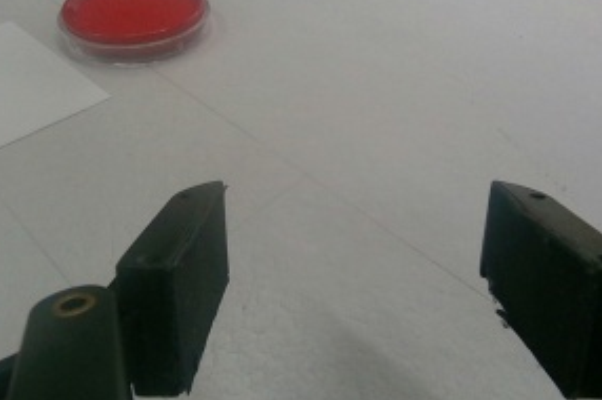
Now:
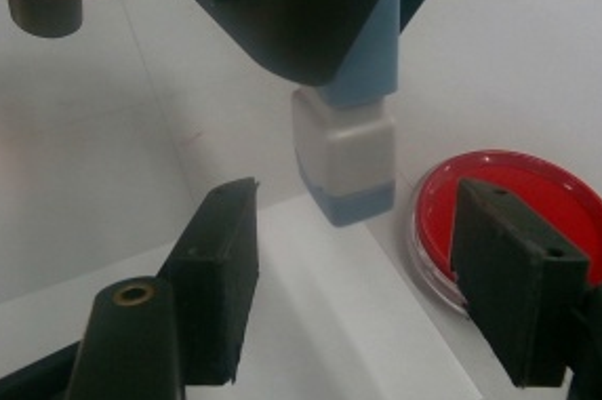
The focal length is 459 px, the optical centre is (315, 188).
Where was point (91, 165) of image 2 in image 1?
out of view
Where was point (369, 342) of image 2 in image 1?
[31, 90]
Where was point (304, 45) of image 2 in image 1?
moved
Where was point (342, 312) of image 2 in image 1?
[10, 81]
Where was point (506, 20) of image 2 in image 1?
out of view
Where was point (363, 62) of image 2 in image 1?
out of view
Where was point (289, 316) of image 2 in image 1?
out of view
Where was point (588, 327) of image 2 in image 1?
on the gripper
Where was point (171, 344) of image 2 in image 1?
on the gripper
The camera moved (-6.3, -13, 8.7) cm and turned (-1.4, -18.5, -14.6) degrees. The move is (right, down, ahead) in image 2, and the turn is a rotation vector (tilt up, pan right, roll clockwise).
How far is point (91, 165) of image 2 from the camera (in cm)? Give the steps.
Match in image 1: out of view, so can't triangulate
Estimated depth ≈ 22.0 cm
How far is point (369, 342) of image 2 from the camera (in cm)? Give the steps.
Match in image 1: (31, 90)
Lens distortion: small
Corrected for the turn = (31, 90) rotated by (1.4, 18.5, 14.6) degrees = (234, 47)
Shift in y = 47 - 342 = -295 px
Pixels from centre = 47 - 188 = -141 px
Depth = (focal length · move down - pixels from centre · move ahead) / shift = (459 · (-13) - (-141) · 8.7) / (-295) = (-5967 - (-1226.7)) / (-295) = -4740.3 / (-295) = 16.1 cm
